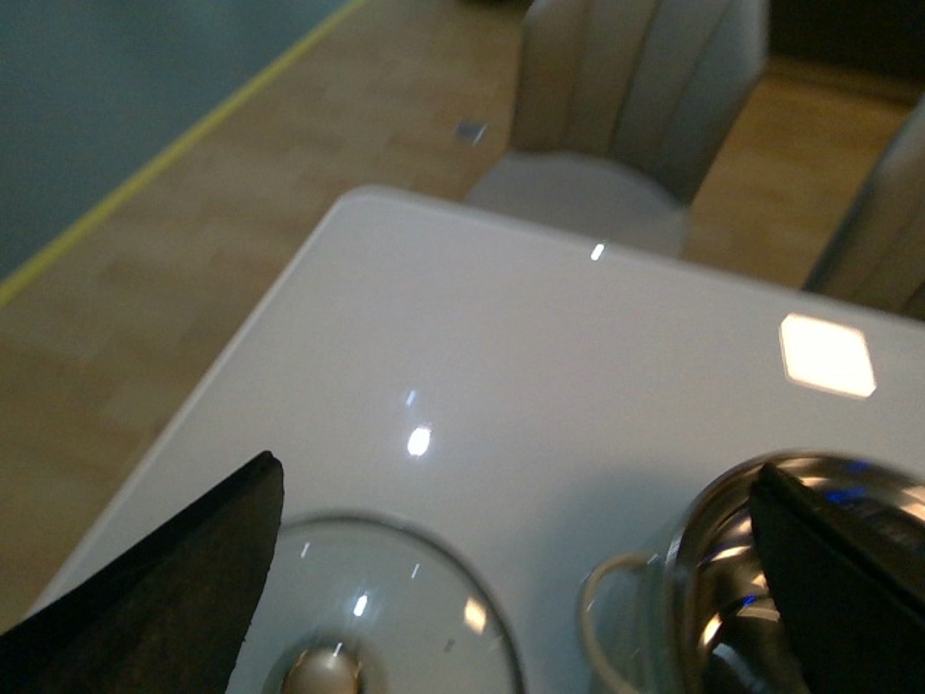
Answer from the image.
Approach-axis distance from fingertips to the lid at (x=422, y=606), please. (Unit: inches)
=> Around 6.8 inches to go.
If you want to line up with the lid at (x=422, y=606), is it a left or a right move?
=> Should be left.
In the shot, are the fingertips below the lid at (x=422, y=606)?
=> No.
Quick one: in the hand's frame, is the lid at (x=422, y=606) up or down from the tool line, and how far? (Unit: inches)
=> It's 10.6 inches down in the gripper's frame.
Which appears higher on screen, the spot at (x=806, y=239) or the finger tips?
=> In the shot, the spot at (x=806, y=239) appears higher than the finger tips.
